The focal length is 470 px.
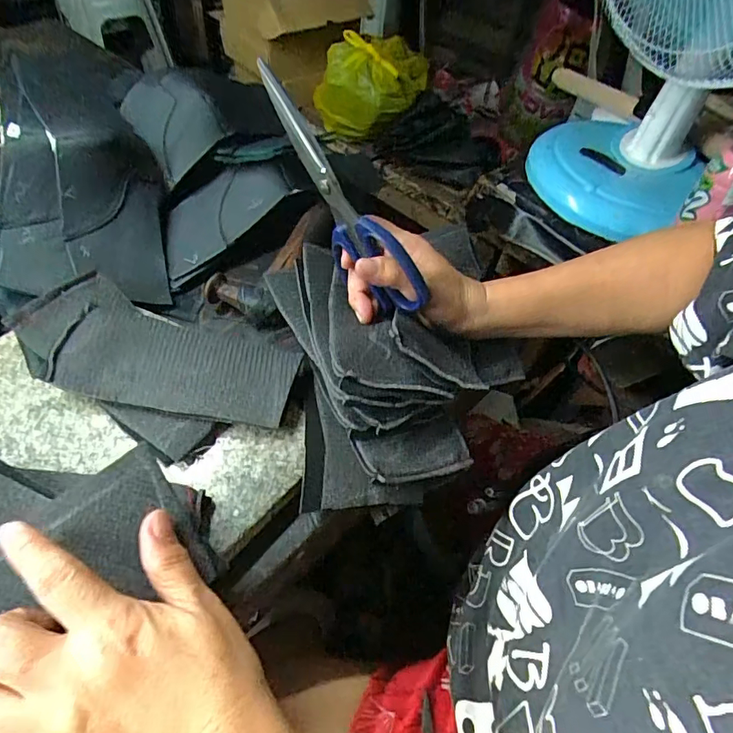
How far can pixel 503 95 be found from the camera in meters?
1.68

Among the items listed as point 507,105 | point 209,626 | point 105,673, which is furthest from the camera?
point 507,105

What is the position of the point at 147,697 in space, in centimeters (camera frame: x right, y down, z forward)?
(-9.1, 13.7, 19.4)

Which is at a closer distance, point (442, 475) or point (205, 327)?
point (442, 475)

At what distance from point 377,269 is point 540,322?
0.15 meters

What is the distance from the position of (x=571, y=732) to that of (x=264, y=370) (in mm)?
280

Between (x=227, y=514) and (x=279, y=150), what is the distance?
0.34 m

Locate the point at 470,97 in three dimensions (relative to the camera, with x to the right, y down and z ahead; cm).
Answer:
(36.2, -93.6, 163.3)

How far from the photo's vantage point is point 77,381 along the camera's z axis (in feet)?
1.12

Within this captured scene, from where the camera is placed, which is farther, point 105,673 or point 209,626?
point 209,626

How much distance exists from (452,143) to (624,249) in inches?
32.07

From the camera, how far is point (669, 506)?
223 mm

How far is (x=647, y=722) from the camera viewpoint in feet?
0.57

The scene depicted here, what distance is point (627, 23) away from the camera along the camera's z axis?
57.2 cm

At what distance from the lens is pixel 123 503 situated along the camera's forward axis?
25.6 cm

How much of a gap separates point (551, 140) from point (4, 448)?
31.32 inches

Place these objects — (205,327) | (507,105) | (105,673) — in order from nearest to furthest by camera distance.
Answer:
1. (105,673)
2. (205,327)
3. (507,105)

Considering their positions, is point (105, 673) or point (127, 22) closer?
point (105, 673)

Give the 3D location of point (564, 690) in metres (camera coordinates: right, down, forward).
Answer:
(0.092, 0.150, 0.217)

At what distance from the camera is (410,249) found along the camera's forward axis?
1.179ft

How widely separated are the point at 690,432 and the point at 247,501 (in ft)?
0.85

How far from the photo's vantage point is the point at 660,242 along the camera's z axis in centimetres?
36.5

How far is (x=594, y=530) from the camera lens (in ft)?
0.85
